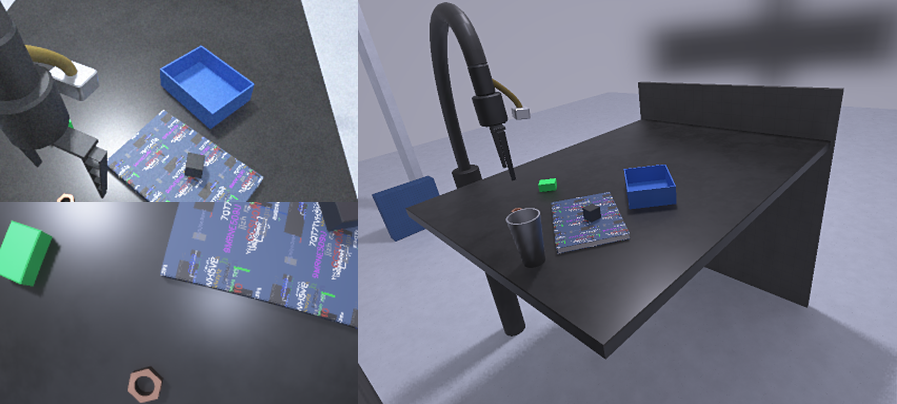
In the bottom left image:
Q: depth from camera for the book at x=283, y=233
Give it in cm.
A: approx. 23.2 cm
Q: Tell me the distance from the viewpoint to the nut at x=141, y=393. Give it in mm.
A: approx. 239 mm
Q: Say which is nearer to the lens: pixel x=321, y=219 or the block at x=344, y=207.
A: the block at x=344, y=207
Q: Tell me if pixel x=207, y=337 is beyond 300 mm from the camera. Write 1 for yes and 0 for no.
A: 0
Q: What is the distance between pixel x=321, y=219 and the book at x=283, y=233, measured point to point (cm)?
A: approx. 3.8 cm
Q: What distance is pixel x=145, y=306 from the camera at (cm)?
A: approx. 25.0 cm
